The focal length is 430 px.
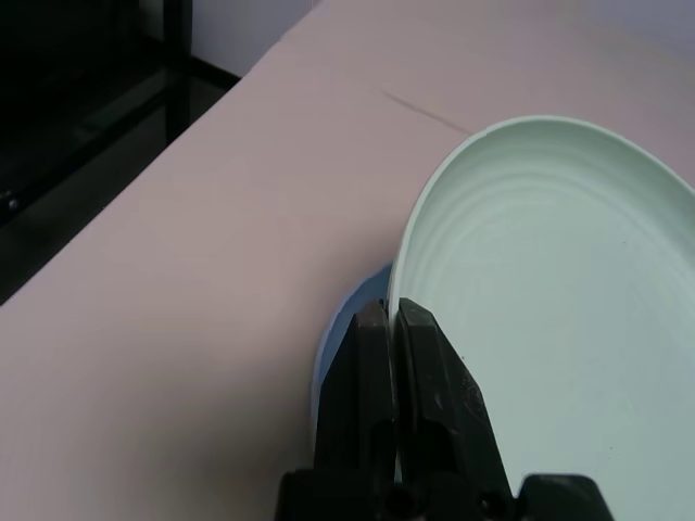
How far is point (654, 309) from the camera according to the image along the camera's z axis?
0.180 meters

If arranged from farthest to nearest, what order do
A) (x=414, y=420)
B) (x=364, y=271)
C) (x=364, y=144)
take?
(x=364, y=144), (x=364, y=271), (x=414, y=420)

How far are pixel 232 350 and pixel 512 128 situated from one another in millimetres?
156

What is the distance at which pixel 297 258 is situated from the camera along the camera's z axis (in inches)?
9.74

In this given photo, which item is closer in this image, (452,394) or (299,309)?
(452,394)

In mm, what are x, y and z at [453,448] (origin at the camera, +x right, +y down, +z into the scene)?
(17, 31, 69)

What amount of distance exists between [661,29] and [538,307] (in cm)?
101.4

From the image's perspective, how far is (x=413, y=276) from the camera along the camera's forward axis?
0.478 ft

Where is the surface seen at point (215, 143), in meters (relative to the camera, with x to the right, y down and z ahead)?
(-0.089, -0.080, 0.287)

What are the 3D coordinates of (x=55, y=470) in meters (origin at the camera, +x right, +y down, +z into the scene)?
(-0.107, 0.076, 0.154)

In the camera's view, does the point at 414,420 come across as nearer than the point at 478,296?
Yes

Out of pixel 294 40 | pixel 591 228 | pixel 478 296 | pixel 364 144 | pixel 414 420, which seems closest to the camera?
pixel 414 420

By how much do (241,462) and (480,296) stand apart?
0.118 meters

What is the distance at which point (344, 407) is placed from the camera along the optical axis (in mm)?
80

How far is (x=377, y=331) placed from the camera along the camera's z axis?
98mm

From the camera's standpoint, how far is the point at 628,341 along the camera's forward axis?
17.3 centimetres

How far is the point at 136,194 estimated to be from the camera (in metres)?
0.242

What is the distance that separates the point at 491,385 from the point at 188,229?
6.90 inches

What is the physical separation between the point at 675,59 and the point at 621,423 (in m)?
0.956

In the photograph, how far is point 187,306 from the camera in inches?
8.22

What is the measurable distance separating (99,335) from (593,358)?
209mm

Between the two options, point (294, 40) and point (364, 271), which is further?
point (294, 40)

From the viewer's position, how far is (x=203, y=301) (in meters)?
0.213
